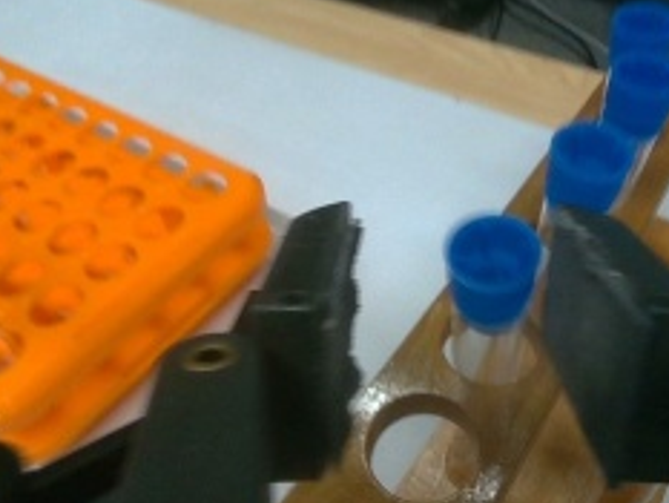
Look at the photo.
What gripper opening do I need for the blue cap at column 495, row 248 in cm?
About 1.2 cm.

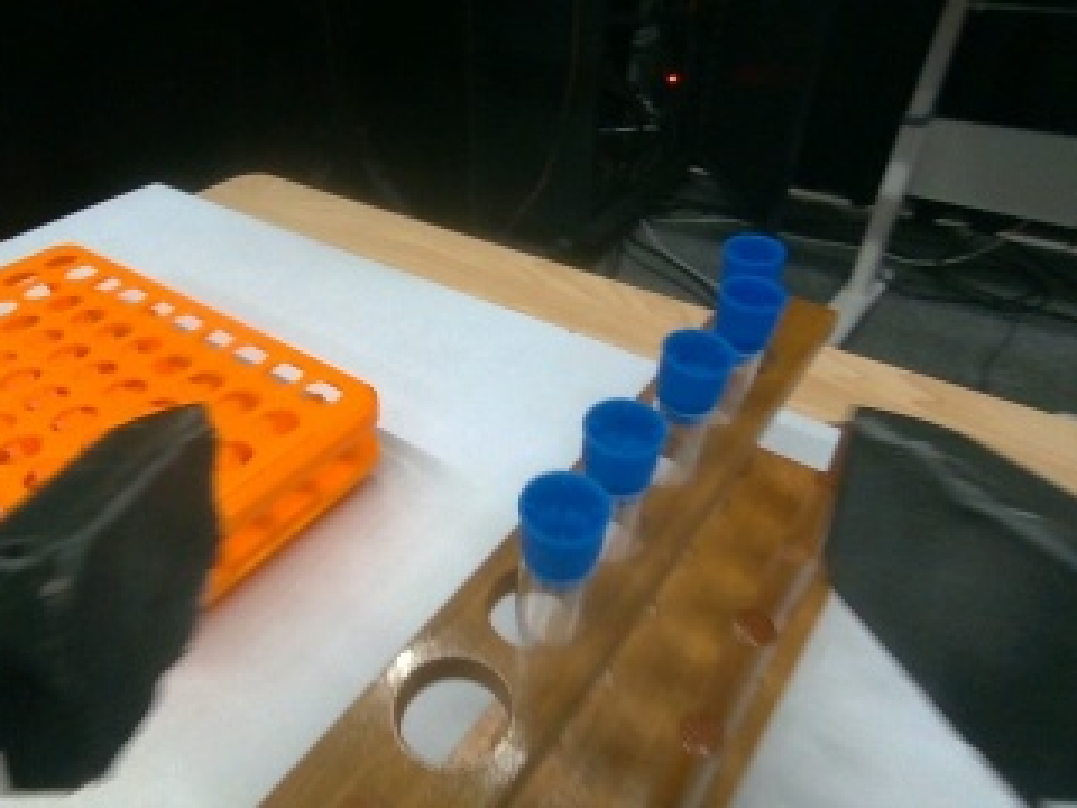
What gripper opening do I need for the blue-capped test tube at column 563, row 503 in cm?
About 1.3 cm.

